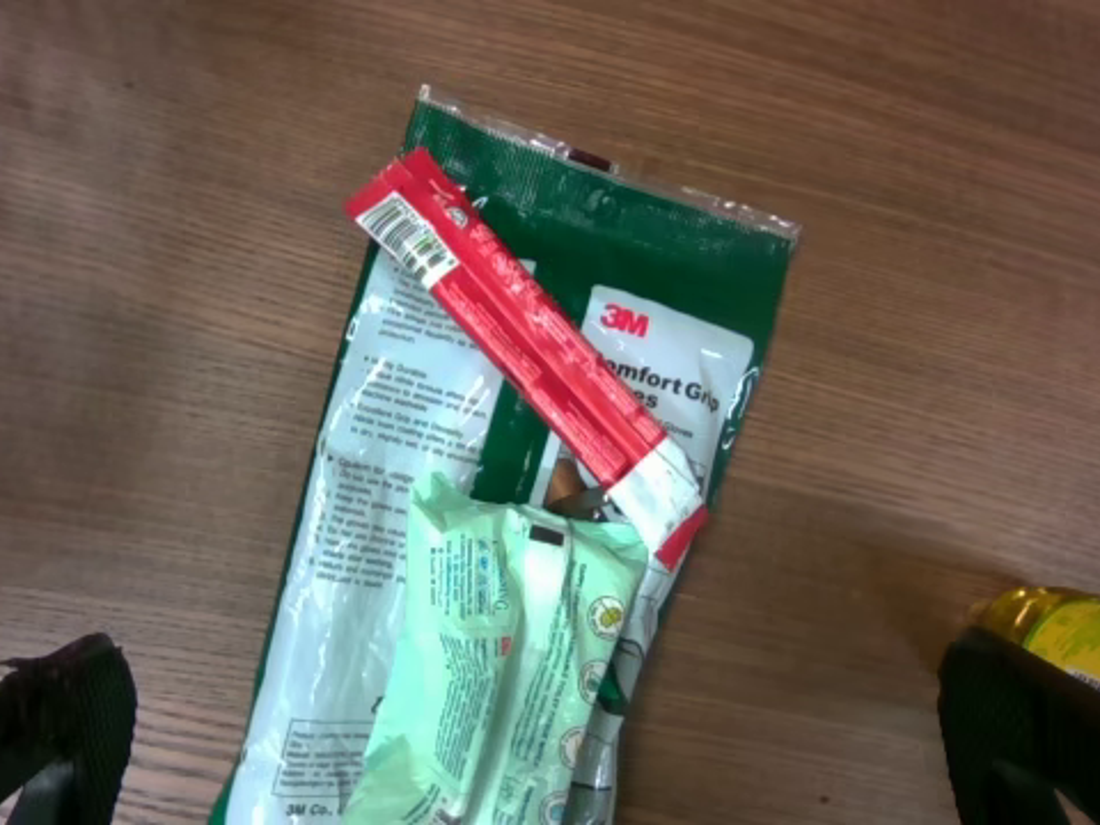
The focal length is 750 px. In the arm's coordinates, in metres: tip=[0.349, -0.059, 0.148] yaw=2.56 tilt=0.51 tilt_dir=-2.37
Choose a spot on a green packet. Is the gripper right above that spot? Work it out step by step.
Green packet: at (523, 576)
Where the gripper would land: (501, 546)
Offset right in the image ≈ 0.007 m
Offset up in the image ≈ -0.010 m
Image right, in the arm's axes = (cos(yaw), sin(yaw)) = (cos(2.56), sin(2.56)) = (-0.836, 0.549)
Image up, in the arm's axes = (-sin(yaw), cos(yaw)) = (-0.549, -0.836)
Move = offset right × image right + offset up × image up = 0.007 × (-0.836, 0.549) + (-0.010) × (-0.549, -0.836) = (0.000, 0.012) m
Target = tip + move = (0.349, -0.059) + (0.000, 0.012) = (0.349, -0.047) m
Distance to move = √(0.000² + 0.012²) = 0.012 m
Lined up (within 0.02 m)? 0.012 < 0.02, so yes
